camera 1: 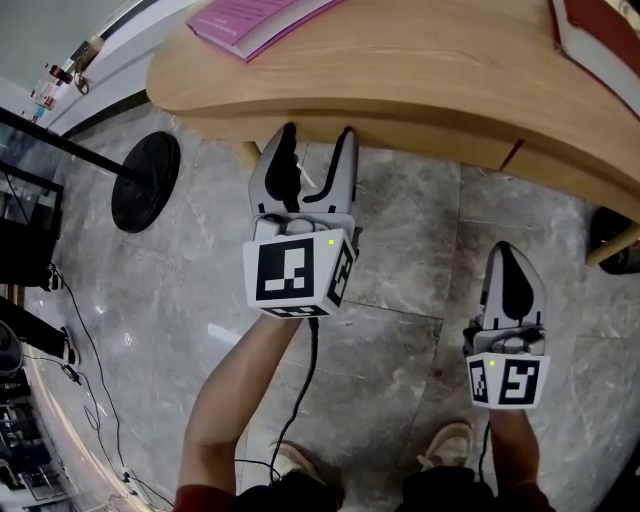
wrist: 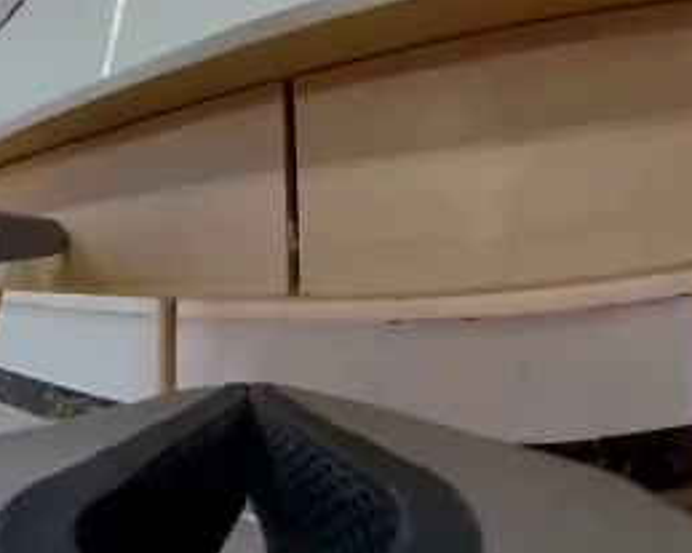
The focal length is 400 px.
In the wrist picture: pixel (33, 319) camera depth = 877 mm
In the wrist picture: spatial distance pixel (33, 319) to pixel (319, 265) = 1053 mm
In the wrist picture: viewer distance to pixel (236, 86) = 201 mm
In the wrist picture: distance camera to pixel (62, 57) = 1237 mm
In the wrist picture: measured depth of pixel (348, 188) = 186 mm
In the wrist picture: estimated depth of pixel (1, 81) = 1366 mm
